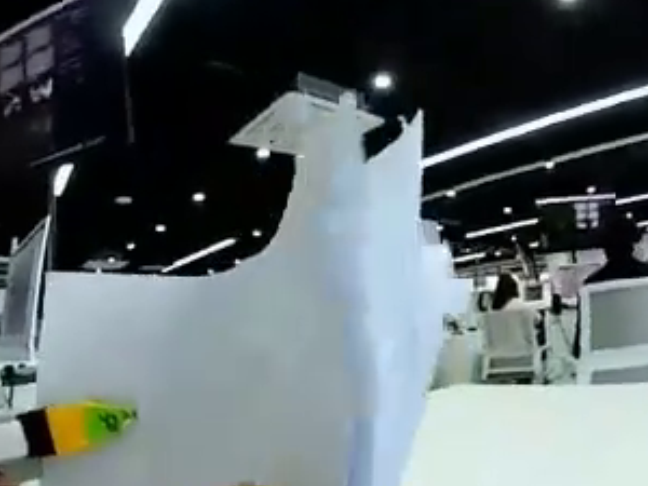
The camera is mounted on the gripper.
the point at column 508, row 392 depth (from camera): 85.7 cm
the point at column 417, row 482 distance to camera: 42.1 cm
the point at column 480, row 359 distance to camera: 353.1 cm
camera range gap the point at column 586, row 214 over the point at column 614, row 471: 226.1 cm
